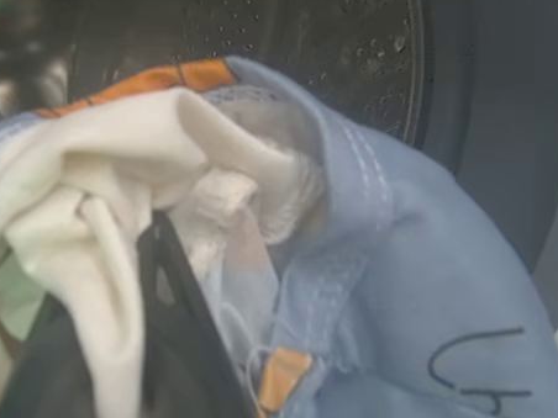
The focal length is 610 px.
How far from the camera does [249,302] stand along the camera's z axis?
0.364 feet

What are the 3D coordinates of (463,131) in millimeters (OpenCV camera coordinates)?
(64, -28, 232)

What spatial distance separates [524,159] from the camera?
214 mm

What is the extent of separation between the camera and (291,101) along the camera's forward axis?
11.0cm

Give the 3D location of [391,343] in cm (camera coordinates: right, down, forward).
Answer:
(1.9, 2.4, 12.1)

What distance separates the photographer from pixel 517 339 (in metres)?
0.12

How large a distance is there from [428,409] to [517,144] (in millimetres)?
117

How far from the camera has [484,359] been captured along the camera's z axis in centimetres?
12.1

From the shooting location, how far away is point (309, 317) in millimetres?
118

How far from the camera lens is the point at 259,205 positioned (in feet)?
0.36

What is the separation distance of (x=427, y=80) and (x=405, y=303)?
141 millimetres

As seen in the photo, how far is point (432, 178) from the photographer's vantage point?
119mm

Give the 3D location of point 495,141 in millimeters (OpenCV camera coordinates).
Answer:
(71, -24, 220)

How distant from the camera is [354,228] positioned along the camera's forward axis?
0.11 m
